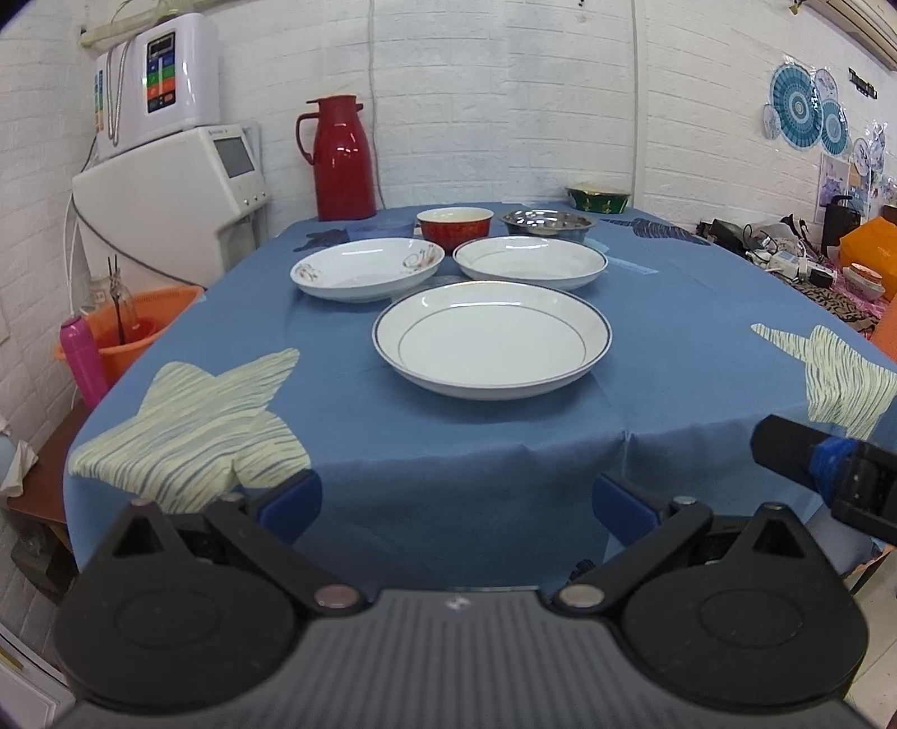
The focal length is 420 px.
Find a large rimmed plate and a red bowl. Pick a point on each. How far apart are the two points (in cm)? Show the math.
Large rimmed plate: at (492, 337), depth ≈ 33.9 cm
Red bowl: at (454, 226), depth ≈ 52.3 cm
Difference in the image plane ≈ 16.5 cm
Depth difference = 52.3 - 33.9 = 18.4 cm
Straight-line distance = √(difference in the image plane² + depth difference²) = √(16.5² + 18.4²) = 24.7 cm
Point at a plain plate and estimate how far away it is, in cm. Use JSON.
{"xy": [530, 262], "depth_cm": 50.7}
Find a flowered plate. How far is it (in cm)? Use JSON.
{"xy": [368, 268], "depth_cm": 51.4}
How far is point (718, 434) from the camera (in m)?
0.249
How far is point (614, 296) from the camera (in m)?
0.431
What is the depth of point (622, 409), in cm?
26.5
